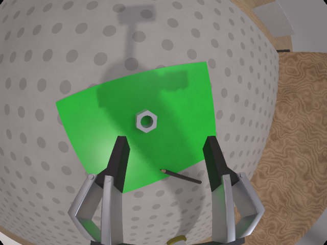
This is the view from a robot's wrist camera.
Between the pen at column 180, row 176 and the nut at column 148, row 126, the one closer to the camera is the nut.
The distance from the nut at column 148, row 126 to the pen at column 180, row 176 is 14.2 centimeters.
Seen from the camera, the spot at column 33, row 67 lies at a depth of 11.6 centimeters.
In this image, the depth of the spot at column 105, row 54 is roughly 16.3 centimeters.
The spot at column 31, row 121 sits 13.6 centimeters from the camera.
